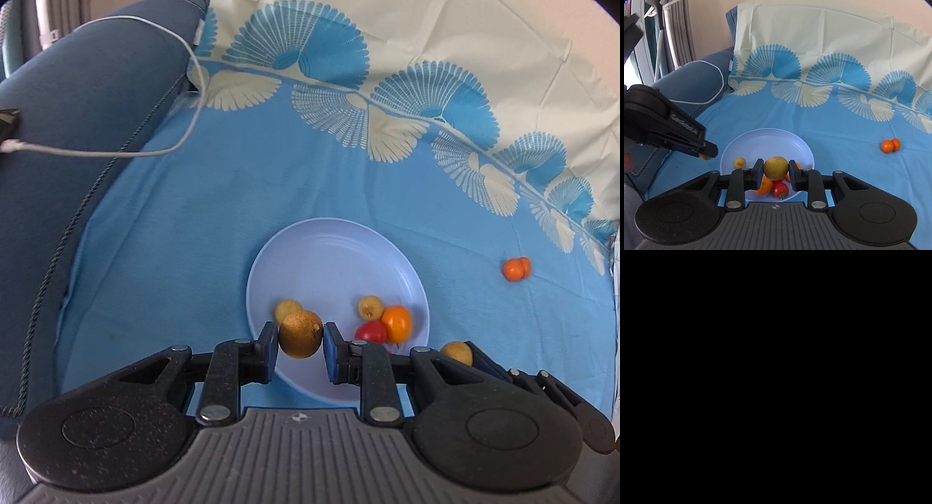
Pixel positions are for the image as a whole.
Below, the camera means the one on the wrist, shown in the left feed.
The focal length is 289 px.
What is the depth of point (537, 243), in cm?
46.0
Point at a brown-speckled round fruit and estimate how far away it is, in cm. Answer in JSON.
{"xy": [301, 333], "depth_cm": 13.7}
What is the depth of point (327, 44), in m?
0.399
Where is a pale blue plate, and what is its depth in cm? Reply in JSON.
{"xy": [333, 256], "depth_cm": 31.1}
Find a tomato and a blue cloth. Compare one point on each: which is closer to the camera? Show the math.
Tomato: pixel (371, 331), depth ≈ 25.8 cm
Blue cloth: pixel (186, 232), depth ≈ 28.5 cm
Depths: 25.8 < 28.5
Closer: tomato
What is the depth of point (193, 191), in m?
0.311
